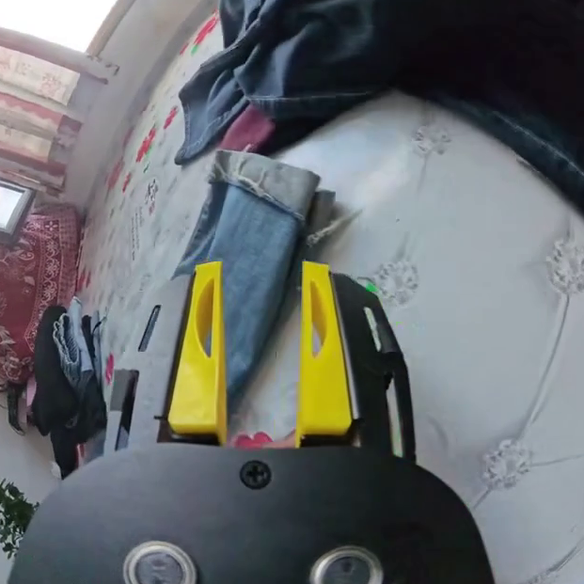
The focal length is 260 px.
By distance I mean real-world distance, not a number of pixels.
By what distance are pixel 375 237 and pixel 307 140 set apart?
0.431 feet

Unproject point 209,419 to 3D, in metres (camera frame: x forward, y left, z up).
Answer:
(0.061, 0.020, -0.033)

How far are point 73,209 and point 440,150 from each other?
66.93 inches

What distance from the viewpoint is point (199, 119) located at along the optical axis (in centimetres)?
38.4

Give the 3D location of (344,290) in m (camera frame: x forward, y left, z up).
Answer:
(0.101, -0.020, 0.001)

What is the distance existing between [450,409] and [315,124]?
26.0 centimetres

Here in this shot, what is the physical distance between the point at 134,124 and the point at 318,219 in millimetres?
1156

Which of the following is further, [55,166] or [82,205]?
[82,205]

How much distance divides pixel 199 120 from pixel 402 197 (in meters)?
0.392

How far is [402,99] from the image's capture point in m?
0.178

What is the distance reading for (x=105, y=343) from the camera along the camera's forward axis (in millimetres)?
540

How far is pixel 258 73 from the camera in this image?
0.228 metres

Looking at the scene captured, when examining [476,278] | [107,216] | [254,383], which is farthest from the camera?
[107,216]

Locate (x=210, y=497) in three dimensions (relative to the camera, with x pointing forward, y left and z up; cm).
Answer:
(4.2, 1.4, -4.1)

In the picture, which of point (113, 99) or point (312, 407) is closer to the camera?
point (312, 407)

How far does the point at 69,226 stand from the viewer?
1.080 meters

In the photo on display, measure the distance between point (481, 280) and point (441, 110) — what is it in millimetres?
129

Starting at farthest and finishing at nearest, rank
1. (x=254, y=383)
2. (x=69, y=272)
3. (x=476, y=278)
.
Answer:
1. (x=69, y=272)
2. (x=254, y=383)
3. (x=476, y=278)

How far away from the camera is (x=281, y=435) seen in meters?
0.196

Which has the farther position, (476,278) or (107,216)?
(107,216)

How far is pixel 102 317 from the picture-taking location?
0.589 meters

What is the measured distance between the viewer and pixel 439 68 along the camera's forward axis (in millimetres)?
130

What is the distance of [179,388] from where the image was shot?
0.066m
